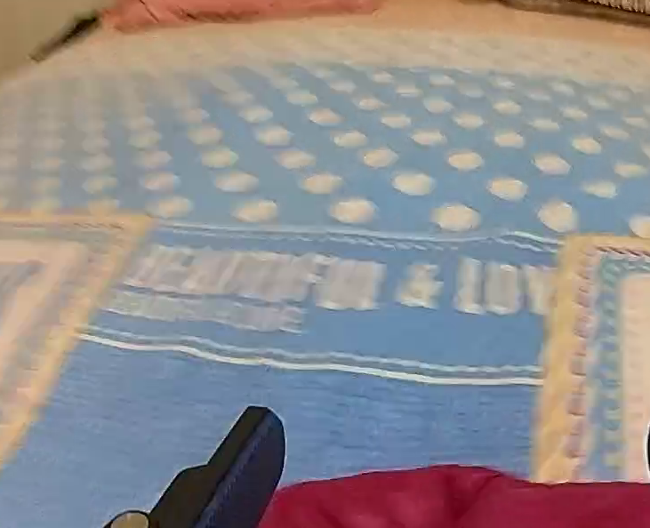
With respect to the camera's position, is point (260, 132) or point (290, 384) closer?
point (290, 384)

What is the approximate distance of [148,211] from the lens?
0.425 meters

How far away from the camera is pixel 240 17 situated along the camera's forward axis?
96.8 centimetres

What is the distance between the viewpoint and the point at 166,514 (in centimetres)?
7.8

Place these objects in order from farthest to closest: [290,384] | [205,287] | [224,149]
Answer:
[224,149]
[205,287]
[290,384]

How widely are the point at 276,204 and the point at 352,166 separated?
8.0 centimetres

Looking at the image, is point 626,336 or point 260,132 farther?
point 260,132

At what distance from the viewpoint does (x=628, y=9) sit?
2.997 ft

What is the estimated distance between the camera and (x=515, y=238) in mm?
356

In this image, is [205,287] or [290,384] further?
[205,287]

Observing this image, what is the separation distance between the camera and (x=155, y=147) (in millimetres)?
529

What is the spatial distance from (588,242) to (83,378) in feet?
1.096

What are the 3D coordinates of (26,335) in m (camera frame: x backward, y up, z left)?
(-0.316, -0.044, 0.197)

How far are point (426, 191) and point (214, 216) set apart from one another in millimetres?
162

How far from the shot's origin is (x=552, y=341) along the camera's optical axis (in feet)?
0.911

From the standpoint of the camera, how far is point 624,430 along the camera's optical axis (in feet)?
0.738

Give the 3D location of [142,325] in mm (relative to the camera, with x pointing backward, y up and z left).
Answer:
(-314, -35, 110)

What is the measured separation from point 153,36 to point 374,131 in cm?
64.1

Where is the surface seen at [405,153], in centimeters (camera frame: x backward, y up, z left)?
(-46.8, 9.6, -6.8)

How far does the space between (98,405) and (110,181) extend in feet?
0.874

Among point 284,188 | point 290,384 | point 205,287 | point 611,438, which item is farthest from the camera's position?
point 284,188

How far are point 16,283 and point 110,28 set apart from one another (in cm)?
90.9

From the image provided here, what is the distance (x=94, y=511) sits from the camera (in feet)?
0.718
